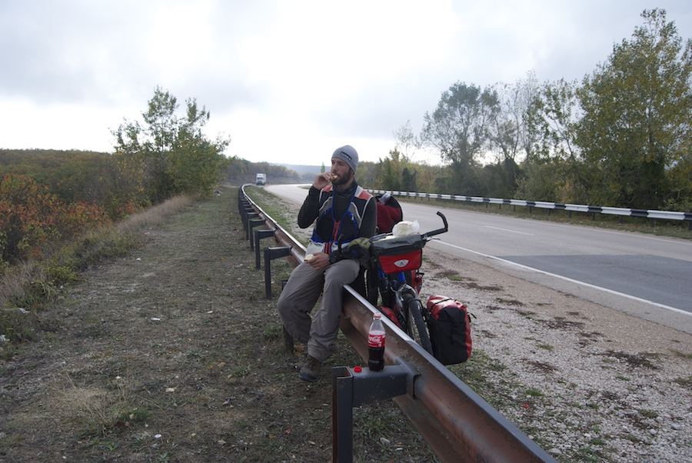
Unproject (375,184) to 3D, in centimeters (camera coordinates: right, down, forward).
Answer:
(336, -529, 5684)

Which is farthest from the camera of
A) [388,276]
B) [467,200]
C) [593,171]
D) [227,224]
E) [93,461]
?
[467,200]

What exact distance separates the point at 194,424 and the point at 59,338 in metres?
2.33

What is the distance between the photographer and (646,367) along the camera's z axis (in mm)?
4285

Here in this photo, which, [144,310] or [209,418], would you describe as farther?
[144,310]

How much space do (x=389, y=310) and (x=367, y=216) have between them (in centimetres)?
79

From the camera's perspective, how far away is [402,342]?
2656mm

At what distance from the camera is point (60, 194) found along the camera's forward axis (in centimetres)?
2497

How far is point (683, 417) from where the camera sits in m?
3.37

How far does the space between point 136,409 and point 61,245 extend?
10.6 m

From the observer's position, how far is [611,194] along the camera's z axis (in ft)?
77.0

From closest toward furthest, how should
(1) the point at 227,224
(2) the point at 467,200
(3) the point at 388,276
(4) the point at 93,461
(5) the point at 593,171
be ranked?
(4) the point at 93,461 → (3) the point at 388,276 → (1) the point at 227,224 → (5) the point at 593,171 → (2) the point at 467,200

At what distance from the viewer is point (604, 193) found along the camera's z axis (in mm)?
23875

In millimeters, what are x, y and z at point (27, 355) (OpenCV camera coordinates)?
(-2705, 1054, 4246)

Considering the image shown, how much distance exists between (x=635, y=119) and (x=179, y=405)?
24.8 meters

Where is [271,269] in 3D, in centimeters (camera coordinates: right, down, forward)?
(-118, 60, 794)

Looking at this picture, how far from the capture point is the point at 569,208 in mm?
22047

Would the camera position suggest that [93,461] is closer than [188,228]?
Yes

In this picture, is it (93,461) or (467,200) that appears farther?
(467,200)

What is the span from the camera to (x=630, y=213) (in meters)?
19.0

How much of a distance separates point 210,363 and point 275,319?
51.4 inches

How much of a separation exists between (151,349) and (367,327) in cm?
226

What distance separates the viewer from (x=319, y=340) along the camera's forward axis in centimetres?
371
